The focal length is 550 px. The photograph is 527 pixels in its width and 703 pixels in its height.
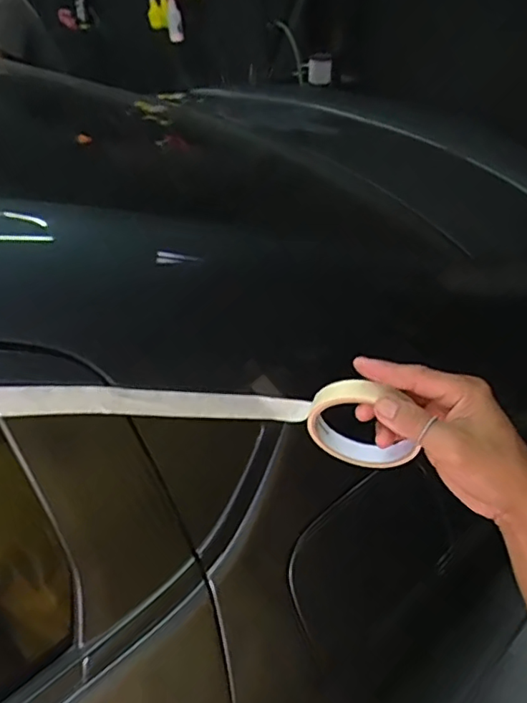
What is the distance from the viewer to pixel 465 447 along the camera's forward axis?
367 mm

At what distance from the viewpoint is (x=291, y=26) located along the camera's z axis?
2370 millimetres

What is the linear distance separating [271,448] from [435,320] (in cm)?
91.0

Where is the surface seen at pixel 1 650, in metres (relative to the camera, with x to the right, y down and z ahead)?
(-0.347, 0.396, 0.729)

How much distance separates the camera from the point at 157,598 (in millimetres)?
424

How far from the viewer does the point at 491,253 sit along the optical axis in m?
1.053

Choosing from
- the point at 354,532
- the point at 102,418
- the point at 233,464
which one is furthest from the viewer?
the point at 354,532

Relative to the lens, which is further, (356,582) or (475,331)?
(475,331)

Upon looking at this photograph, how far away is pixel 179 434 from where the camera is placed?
416mm

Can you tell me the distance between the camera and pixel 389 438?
41.7 centimetres

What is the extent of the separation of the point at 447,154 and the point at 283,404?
0.824m

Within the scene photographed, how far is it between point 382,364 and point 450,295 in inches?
34.59

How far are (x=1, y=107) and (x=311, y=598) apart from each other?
1.080 metres

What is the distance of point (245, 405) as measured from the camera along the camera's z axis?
44.6 centimetres

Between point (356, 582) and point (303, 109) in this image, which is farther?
point (303, 109)

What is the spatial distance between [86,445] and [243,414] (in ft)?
0.413

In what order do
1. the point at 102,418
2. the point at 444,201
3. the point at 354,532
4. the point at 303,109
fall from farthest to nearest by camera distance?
the point at 303,109 > the point at 444,201 > the point at 354,532 > the point at 102,418

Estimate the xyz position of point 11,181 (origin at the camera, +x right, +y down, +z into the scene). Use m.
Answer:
(-0.548, -0.368, 1.208)

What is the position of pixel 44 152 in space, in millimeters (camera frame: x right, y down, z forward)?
(-456, -413, 1159)

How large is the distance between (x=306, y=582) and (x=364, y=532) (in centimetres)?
11.7

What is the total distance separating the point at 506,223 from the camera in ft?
3.201

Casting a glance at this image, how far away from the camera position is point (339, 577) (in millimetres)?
730

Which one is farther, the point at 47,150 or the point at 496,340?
the point at 496,340
